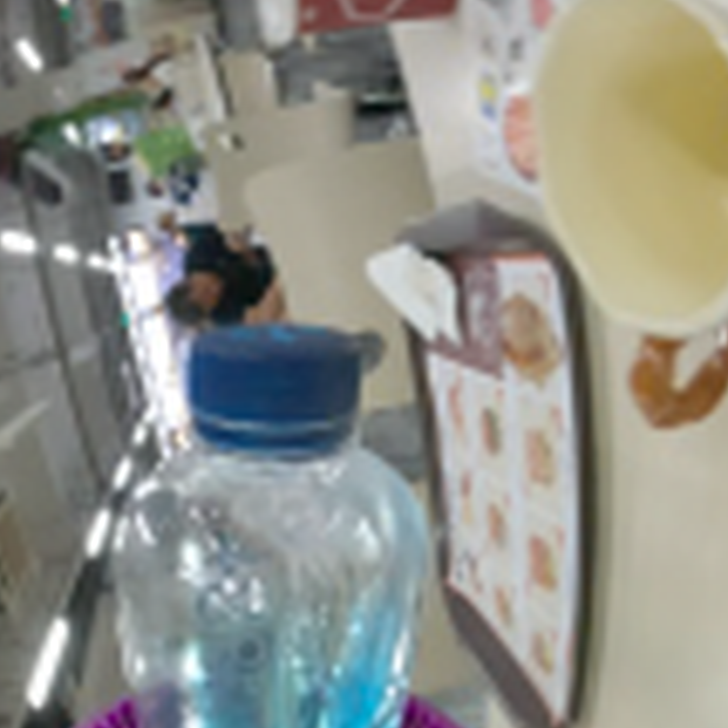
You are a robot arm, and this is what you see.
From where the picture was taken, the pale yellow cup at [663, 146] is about 165mm away.
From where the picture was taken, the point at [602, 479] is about 340mm away.
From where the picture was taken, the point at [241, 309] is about 2471mm away.
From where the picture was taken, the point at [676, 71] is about 140mm away.
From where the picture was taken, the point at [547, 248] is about 330mm away.
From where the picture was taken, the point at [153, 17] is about 5180mm away.
